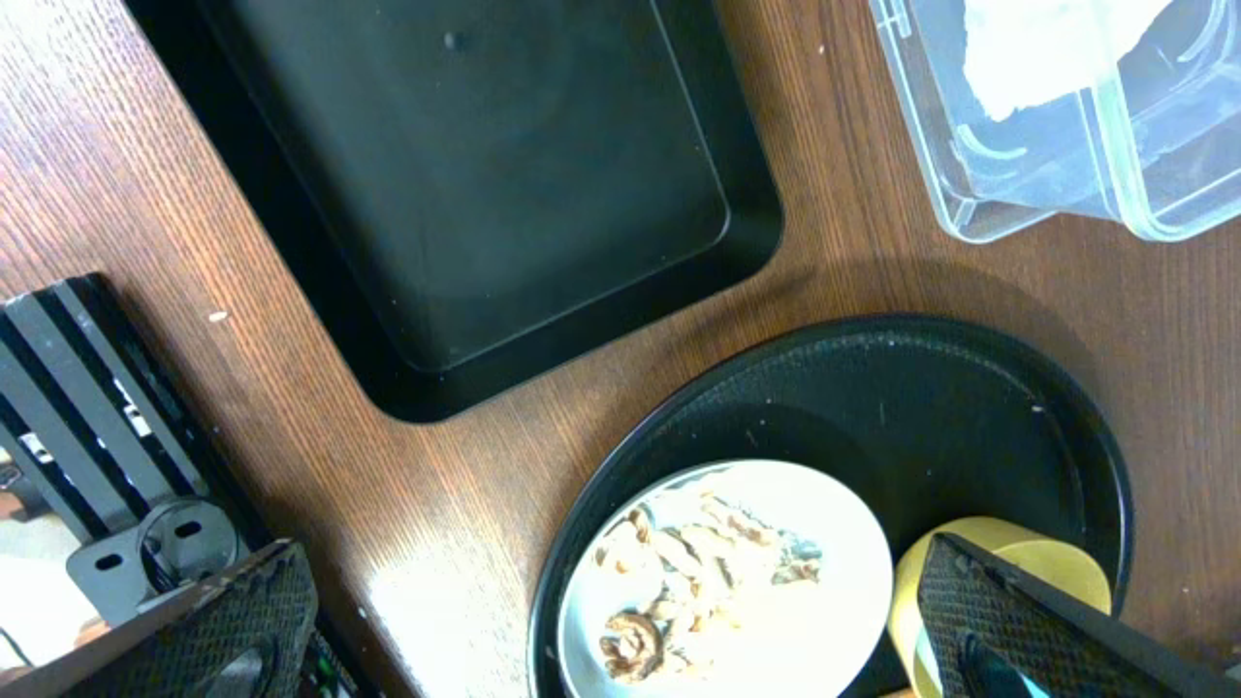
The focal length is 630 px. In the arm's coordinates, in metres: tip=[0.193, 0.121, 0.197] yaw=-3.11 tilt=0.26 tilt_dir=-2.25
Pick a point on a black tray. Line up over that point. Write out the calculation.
Black tray: at (912, 404)
Where the gripper would land: (543, 308)
Gap right in the image ≈ 0.198 m
Gap up in the image ≈ -0.057 m
Image right, in the arm's axes = (cos(yaw), sin(yaw)) = (cos(-3.11), sin(-3.11)) = (-1.000, -0.032)
Image up, in the arm's axes = (-sin(yaw), cos(yaw)) = (0.032, -1.000)
Move = gap right × image right + gap up × image up = 0.198 × (-1.000, -0.032) + (-0.057) × (0.032, -1.000) = (-0.200, 0.051) m
Target = tip + move = (0.193, 0.121) + (-0.200, 0.051) = (-0.007, 0.172) m
Distance to move = √((-0.200)² + 0.051²) = 0.206 m
Lined up already (within 0.02 m)? 0.206 ≥ 0.02, so no
